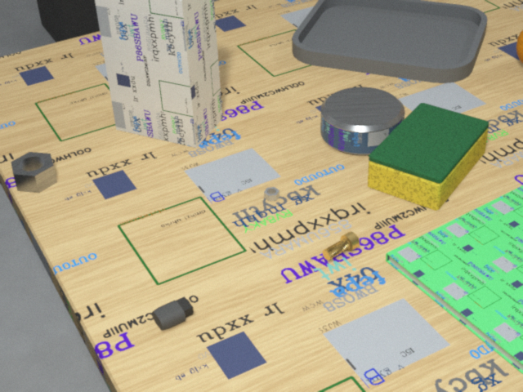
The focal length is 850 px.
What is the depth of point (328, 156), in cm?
85.1
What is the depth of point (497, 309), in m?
0.66
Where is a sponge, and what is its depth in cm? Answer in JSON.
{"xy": [427, 155], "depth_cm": 78.1}
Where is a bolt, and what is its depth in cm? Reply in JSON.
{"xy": [342, 245], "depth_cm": 72.4}
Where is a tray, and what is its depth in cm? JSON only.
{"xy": [392, 38], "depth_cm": 104.5}
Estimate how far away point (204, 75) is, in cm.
85.1
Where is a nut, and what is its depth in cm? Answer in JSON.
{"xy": [33, 172], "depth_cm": 81.1}
